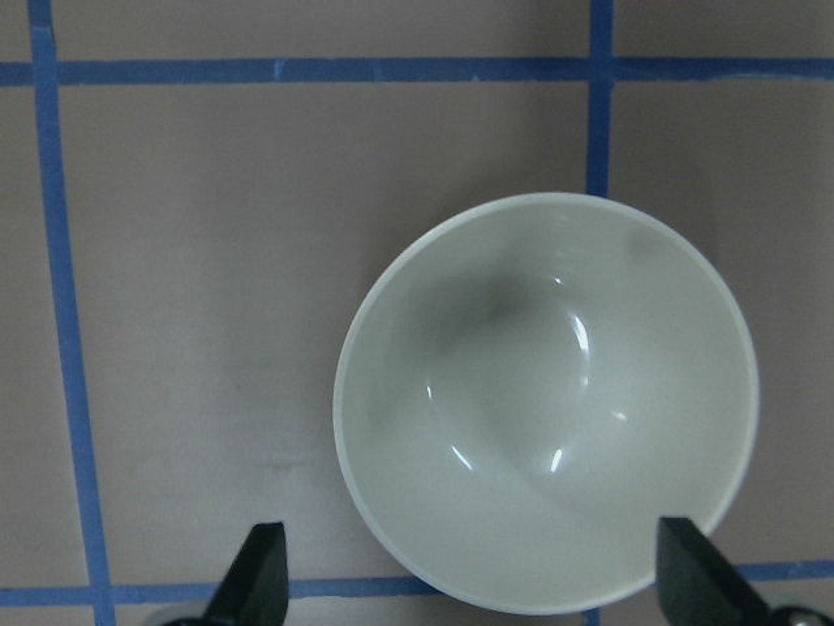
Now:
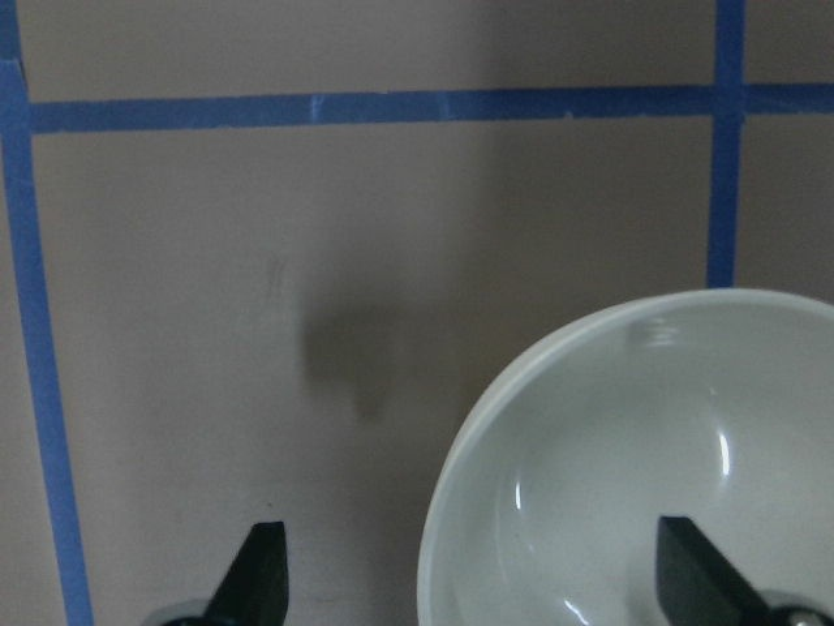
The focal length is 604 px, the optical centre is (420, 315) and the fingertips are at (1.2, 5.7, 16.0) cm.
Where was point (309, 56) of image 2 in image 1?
[274, 31]
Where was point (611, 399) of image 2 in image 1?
[503, 303]
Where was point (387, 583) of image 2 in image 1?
[330, 451]
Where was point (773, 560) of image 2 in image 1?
[628, 425]
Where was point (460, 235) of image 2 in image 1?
[388, 171]
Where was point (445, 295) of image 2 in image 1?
[376, 218]
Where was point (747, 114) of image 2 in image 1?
[616, 80]
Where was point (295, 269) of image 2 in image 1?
[260, 196]
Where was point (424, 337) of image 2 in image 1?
[361, 251]
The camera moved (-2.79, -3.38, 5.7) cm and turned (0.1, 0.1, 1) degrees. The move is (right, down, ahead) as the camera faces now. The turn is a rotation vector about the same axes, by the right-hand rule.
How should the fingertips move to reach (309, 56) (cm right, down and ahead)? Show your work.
Same point in image 1: (274, 31)
Lens distortion: small
With the camera's turn undone = (274, 31) rotated by (-0.1, -0.1, -1) degrees = (268, 35)
Disparity in x = 268 - 309 = -41 px
Pixels from centre = 268 - 420 = -152 px
Depth = (focal length * move right - pixels from centre * move ahead) / disparity = (604 * (-2.79) - (-152) * 5.7) / (-41) = (-1685.16 - (-866.4)) / (-41) = -818.76 / (-41) = 20.0 cm
Right of the camera = (x - centre x) * depth / focal length = (309 - 420) * 20.0 / 604 = -3.7 cm
Down from the camera = (y - centre y) * depth / focal length = (56 - 315) * 20.0 / 604 = -8.6 cm
Offset = (right, down, depth) - fingertips = (-3.7, -8.6, 20.0) - (1.2, 5.7, 16.0) = (-4.9, -14.3, 4.0) cm
Would the fingertips close on that exact spot? no
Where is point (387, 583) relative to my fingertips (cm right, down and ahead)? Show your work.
Same point in image 1: (330, 451)
Lens distortion: small
With the camera's turn undone = (330, 451) rotated by (-0.1, -0.1, -1) degrees = (331, 454)
Disparity in y = 454 - 583 = -129 px
Pixels from centre = 454 - 315 = 139 px
Depth = (focal length * move down - pixels from centre * move ahead) / disparity = (604 * (-3.38) - 139 * 5.7) / (-129) = (-2041.52 - 792.3) / (-129) = -2833.82 / (-129) = 22.0 cm
Right of the camera = (x - centre x) * depth / focal length = (387 - 420) * 22.0 / 604 = -1.2 cm
Down from the camera = (y - centre y) * depth / focal length = (583 - 315) * 22.0 / 604 = 9.8 cm
Offset = (right, down, depth) - fingertips = (-1.2, 9.8, 22.0) - (1.2, 5.7, 16.0) = (-2.4, 4.1, 6.0) cm
Would the fingertips close on that exact spot? no
